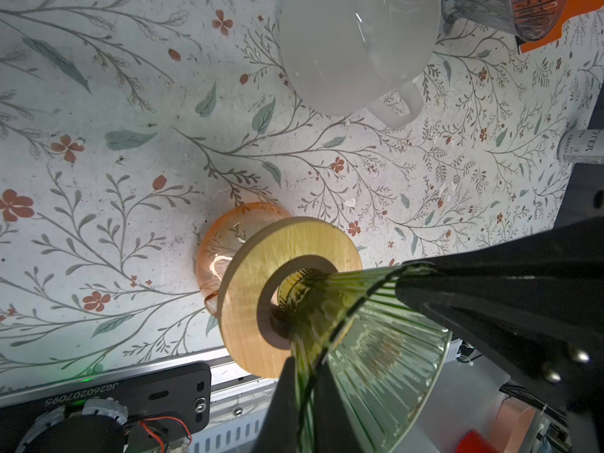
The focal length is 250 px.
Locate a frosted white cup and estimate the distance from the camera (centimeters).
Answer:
(354, 54), 15.7 centimeters

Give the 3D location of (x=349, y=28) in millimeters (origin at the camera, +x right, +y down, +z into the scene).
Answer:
(28, -110, 151)

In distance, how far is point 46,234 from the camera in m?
0.172

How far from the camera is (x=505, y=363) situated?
0.112 meters

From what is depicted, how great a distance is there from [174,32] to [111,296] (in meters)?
0.187

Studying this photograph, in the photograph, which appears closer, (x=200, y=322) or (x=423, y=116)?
(x=200, y=322)

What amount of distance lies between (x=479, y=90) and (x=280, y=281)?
1.231 feet

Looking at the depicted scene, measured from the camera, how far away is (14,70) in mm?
148

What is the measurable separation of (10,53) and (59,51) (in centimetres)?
2.2

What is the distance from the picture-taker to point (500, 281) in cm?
9.7

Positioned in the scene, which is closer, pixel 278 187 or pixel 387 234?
pixel 278 187

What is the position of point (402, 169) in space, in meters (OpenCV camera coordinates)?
(0.124, -0.065, 0.311)

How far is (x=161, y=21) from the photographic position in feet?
0.565

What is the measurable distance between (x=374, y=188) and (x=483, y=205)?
243 millimetres

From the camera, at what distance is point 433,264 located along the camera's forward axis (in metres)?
0.118

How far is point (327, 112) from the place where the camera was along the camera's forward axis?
0.225m

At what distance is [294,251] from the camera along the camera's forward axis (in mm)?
149

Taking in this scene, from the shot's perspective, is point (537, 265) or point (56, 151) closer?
point (537, 265)

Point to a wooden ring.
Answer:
(256,290)
